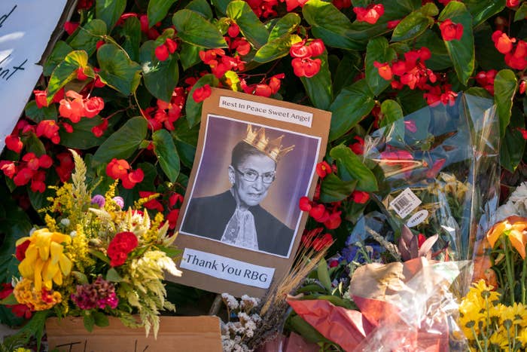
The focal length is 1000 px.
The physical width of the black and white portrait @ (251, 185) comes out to 0.20 meters.
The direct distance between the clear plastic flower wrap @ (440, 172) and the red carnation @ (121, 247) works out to 0.57 meters.
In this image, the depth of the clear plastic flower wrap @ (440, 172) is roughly 1.69 meters.
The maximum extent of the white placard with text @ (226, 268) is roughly 0.16 meters.
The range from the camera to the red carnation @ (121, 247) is 1.44 meters.
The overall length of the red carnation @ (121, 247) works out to 0.06 meters.
